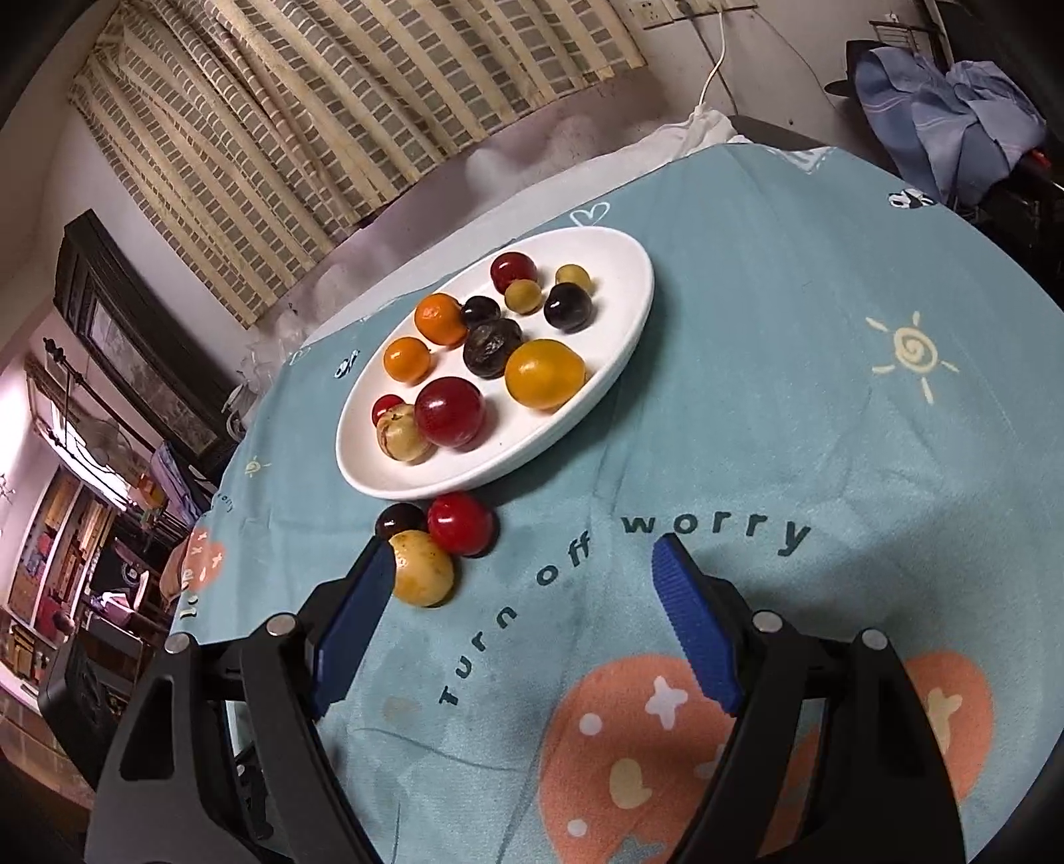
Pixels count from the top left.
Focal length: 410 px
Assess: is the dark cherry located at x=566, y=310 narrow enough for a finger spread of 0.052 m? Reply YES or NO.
YES
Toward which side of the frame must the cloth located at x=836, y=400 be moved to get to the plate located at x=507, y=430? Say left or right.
left
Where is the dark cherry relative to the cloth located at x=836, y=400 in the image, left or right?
left
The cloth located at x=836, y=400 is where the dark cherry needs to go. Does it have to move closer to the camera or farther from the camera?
closer
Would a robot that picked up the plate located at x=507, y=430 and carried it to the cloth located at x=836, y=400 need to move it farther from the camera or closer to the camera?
closer
